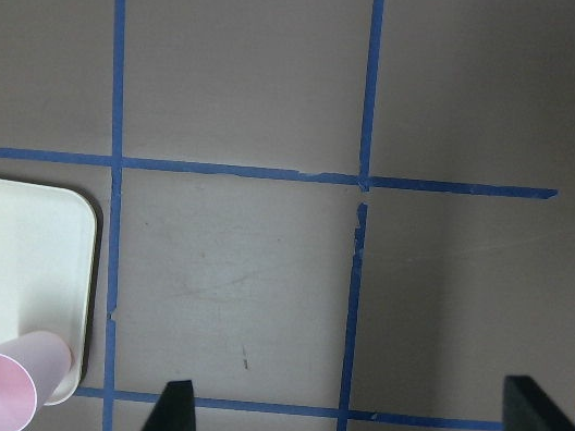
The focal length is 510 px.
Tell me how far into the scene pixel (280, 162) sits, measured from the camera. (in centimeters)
48.2
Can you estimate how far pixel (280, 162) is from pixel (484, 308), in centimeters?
24.6
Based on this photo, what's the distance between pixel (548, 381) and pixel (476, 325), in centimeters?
9.7
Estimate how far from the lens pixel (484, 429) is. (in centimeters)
52.0
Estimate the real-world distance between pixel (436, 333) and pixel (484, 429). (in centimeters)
11.8
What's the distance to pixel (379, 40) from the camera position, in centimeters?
45.6
